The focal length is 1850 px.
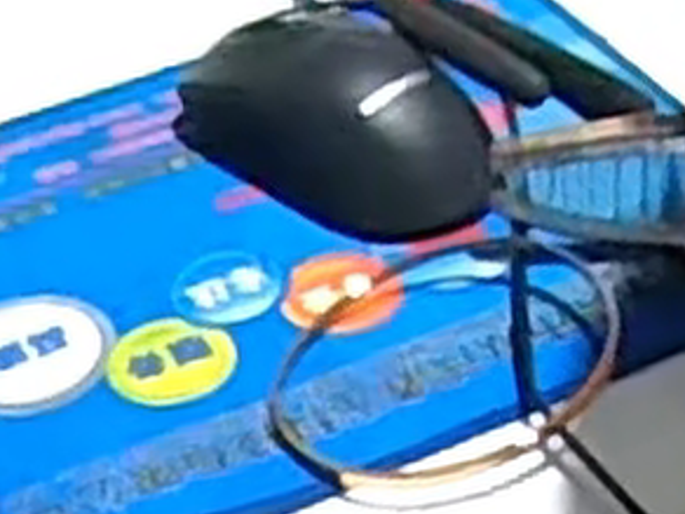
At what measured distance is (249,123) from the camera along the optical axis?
1.916 ft

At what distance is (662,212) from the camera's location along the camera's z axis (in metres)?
0.525

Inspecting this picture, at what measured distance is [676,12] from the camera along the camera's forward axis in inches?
26.04

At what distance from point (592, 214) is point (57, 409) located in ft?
0.528

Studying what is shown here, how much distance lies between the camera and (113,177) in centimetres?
58.6

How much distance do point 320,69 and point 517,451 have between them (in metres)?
0.157

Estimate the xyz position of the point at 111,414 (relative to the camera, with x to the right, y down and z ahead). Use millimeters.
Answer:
(-63, 43, 501)

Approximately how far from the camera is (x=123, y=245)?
0.558 m

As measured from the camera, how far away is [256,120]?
1.911 ft

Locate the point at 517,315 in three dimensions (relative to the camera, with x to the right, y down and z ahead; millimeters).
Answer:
(48, 16, 510)

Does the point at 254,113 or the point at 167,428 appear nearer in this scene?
the point at 167,428

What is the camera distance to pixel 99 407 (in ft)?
1.652

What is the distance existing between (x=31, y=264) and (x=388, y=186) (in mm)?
109

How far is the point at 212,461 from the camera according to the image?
0.477 meters

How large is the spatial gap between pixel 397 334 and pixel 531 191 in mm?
60

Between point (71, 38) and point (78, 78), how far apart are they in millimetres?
27

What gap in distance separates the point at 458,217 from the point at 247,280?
66 millimetres

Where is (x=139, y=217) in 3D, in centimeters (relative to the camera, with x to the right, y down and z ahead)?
(-6.3, -1.2, 57.0)

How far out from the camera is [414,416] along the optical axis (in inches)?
19.25
